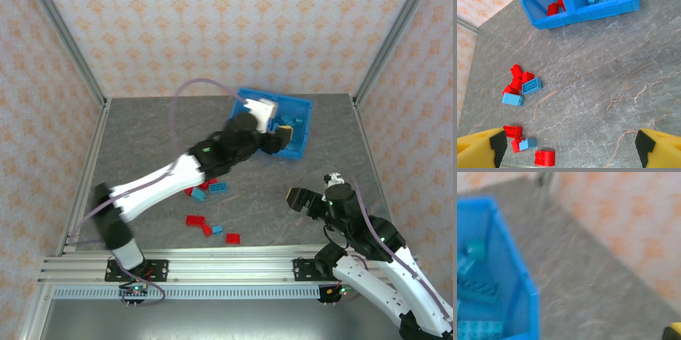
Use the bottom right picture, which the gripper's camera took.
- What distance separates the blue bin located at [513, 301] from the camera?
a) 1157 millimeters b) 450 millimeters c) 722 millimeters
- b) 450 millimeters
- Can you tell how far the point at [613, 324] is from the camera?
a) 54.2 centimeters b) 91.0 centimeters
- a) 54.2 centimeters
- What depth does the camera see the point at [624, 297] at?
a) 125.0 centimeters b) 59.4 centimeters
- b) 59.4 centimeters
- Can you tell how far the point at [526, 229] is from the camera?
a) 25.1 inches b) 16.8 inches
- a) 25.1 inches
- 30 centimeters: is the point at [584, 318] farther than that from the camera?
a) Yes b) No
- a) Yes
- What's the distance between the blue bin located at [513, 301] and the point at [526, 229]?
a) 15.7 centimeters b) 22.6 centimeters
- b) 22.6 centimeters
